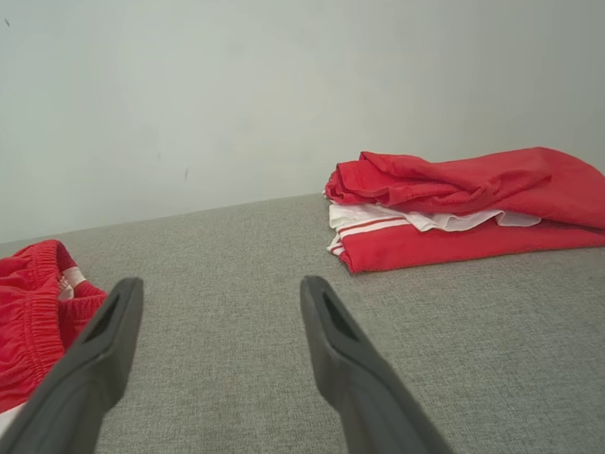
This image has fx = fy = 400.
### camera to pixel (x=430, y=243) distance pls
approx. 29.7 centimeters

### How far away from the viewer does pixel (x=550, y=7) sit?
approx. 53.7 centimeters

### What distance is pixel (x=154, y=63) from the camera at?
approx. 50.2 centimeters

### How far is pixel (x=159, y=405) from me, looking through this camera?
approx. 19.7 centimeters

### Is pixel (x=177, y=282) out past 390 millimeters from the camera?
nope

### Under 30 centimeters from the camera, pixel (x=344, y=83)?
nope

